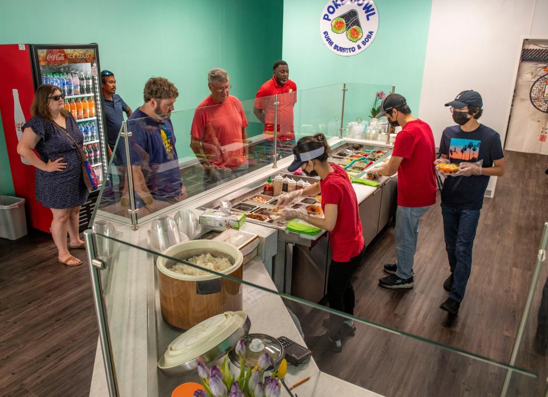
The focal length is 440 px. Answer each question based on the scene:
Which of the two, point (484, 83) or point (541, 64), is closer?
point (484, 83)

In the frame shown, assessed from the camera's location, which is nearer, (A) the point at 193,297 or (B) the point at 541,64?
(A) the point at 193,297

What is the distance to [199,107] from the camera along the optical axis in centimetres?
345

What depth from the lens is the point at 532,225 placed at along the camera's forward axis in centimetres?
561

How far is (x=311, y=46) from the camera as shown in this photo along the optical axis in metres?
7.36

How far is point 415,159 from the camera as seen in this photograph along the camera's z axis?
366cm

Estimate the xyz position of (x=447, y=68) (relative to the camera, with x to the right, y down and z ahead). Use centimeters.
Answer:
(252, -189, 645)

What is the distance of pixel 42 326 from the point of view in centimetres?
345

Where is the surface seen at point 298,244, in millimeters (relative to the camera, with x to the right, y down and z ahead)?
(177, 326, 3164)

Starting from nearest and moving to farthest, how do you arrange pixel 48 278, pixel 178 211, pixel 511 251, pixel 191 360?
pixel 191 360
pixel 178 211
pixel 48 278
pixel 511 251

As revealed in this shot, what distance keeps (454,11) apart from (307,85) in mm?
2476

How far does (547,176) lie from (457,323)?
17.7ft

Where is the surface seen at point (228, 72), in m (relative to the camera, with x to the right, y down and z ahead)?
(-0.82, -2.29, 8.05)

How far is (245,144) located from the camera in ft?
12.9

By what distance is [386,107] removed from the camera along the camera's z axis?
3.75m

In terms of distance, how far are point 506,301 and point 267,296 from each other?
11.2ft

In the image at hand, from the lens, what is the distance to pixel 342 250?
291 cm

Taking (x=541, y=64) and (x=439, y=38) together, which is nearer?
(x=439, y=38)

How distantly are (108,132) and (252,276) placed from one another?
380 cm

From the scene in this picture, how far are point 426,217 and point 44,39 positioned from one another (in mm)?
5113

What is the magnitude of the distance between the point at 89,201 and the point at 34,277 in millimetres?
1176

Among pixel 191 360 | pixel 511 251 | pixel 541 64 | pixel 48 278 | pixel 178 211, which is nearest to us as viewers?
pixel 191 360

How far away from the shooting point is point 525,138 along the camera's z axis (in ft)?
28.7
